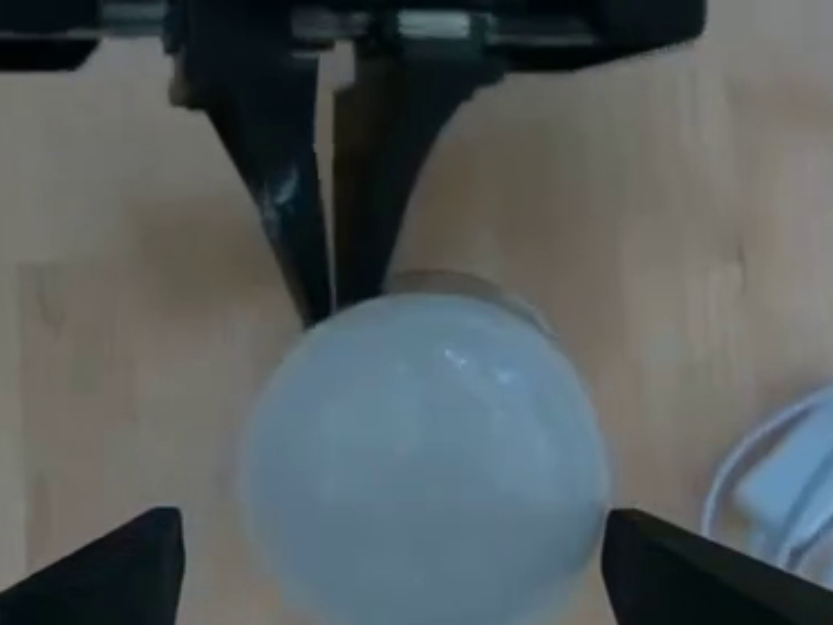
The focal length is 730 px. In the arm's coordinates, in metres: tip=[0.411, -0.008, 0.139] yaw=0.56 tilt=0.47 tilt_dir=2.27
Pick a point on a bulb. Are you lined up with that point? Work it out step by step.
Bulb: pixel (419, 471)
Spot straight below the gripper: (395, 532)
Gap right in the picture ≈ 0.004 m
Gap up in the picture ≈ 0.010 m
Picture right, in the arm's axes = (cos(yaw), sin(yaw)) = (cos(0.56), sin(0.56)) = (0.847, 0.531)
Picture up, in the arm's axes = (-sin(yaw), cos(yaw)) = (-0.531, 0.847)
Move = gap right × picture right + gap up × picture up = 0.004 × (0.847, 0.531) + 0.010 × (-0.531, 0.847) = (-0.002, 0.011) m
New position = tip + move = (0.411, -0.008) + (-0.002, 0.011) = (0.409, 0.003) m
Length of the move = √((-0.002)² + 0.011²) = 0.011 m
Lined up (within 0.02 m)? 0.011 < 0.02, so yes
